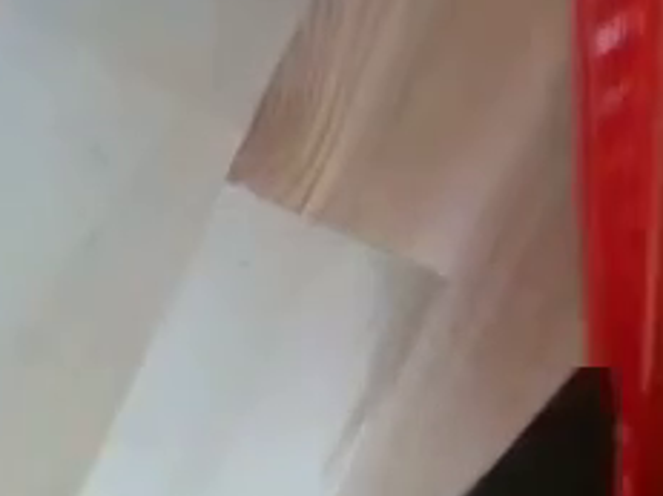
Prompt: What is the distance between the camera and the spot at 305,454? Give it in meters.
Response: ~0.186 m.

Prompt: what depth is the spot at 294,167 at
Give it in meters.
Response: ~0.170 m.

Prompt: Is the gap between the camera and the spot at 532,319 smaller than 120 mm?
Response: No.

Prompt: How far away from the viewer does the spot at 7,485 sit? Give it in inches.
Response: ~7.4 in.

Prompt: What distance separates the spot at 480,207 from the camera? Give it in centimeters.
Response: ~17.3 cm.

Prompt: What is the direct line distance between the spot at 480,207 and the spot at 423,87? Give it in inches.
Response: ~1.0 in.

